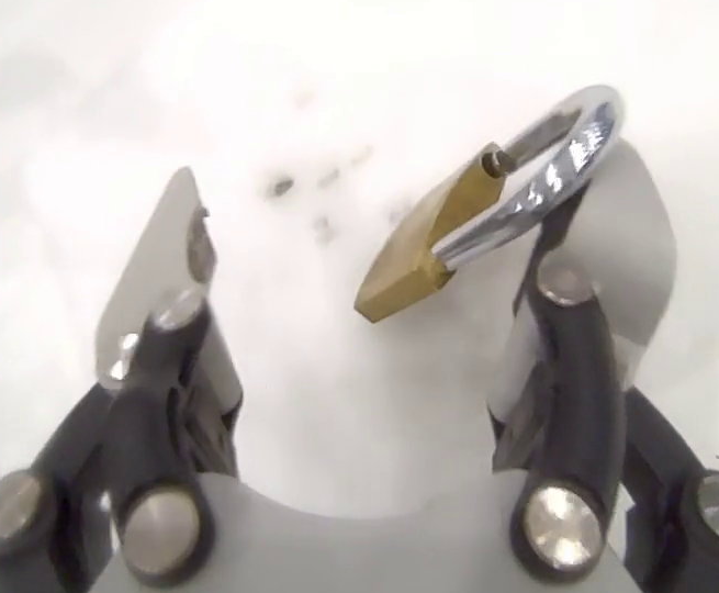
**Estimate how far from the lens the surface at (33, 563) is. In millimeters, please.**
72 millimeters

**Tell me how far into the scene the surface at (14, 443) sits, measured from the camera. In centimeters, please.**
25 centimeters

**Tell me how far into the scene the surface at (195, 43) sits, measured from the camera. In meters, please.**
0.21 meters

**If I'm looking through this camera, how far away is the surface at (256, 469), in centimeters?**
19 centimeters

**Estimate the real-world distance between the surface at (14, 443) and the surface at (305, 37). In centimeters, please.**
22 centimeters

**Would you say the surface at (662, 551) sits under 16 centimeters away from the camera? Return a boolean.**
true

